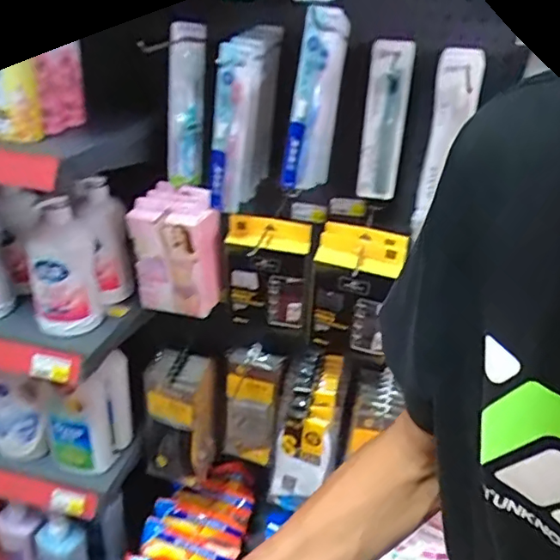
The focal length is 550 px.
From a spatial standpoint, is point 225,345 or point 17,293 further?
point 225,345

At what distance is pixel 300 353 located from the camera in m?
1.041

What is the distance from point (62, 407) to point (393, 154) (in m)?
0.692

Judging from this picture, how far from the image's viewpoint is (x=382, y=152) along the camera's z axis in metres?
0.863

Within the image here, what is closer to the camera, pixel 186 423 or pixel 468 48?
pixel 468 48

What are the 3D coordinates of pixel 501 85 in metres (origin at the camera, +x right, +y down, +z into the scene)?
(0.302, -0.266, 0.746)

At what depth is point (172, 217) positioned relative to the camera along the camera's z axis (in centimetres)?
82.4

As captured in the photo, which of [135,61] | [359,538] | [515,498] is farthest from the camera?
[135,61]

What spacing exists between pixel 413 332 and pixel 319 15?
0.435 meters

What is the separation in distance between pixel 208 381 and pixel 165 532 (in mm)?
406

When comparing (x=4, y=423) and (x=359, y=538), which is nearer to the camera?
(x=359, y=538)

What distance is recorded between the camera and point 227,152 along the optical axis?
76.0cm

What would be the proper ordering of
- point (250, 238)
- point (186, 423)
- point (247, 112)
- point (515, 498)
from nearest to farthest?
point (515, 498)
point (247, 112)
point (250, 238)
point (186, 423)

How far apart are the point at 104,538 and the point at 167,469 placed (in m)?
0.263

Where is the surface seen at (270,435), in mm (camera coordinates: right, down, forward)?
(-17, 293, 1033)

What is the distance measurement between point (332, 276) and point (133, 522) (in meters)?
0.813

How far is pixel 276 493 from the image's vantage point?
1.042 meters

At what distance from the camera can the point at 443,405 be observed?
339 mm

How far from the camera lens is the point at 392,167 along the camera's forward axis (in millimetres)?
875

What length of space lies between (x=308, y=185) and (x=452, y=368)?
19.79 inches

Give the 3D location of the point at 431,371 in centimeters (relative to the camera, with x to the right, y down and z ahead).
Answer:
(9.8, 5.9, 35.2)

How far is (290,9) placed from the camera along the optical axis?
801 millimetres

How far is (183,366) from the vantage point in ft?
3.302
